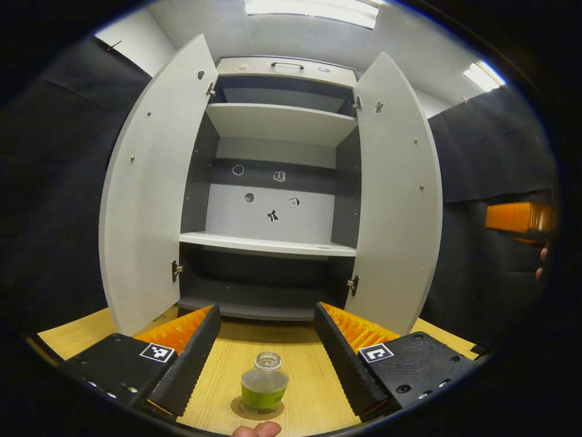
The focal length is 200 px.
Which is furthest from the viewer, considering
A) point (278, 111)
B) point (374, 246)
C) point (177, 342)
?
point (278, 111)

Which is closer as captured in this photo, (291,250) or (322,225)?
(291,250)

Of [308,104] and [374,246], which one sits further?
[308,104]

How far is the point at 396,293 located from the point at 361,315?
0.135 m

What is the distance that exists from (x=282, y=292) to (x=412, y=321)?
43.7 cm

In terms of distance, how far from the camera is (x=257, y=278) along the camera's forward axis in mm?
672

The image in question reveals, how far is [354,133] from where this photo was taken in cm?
54.4

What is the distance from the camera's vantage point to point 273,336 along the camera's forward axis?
0.471 meters

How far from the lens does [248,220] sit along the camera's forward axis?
0.691 metres

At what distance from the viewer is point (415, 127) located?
0.825 feet

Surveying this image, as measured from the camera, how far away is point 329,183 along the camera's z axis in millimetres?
724

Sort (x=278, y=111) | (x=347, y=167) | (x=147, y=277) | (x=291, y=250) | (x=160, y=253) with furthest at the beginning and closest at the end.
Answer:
(x=347, y=167) > (x=278, y=111) > (x=291, y=250) > (x=160, y=253) > (x=147, y=277)

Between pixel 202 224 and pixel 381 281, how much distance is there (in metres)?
0.588

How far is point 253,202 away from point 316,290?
0.421 meters

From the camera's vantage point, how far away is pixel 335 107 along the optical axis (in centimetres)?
63.3

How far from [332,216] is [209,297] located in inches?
20.96

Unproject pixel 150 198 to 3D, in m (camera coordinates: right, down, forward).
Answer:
(-0.234, -0.039, 0.263)

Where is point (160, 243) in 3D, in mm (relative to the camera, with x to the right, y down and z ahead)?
(-246, 53, 305)

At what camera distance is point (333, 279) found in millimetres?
600

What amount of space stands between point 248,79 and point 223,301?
31.23 inches

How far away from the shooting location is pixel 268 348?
0.403m

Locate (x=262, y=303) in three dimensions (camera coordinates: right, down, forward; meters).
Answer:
(-0.075, 0.267, 0.487)

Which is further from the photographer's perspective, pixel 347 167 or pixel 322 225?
pixel 322 225
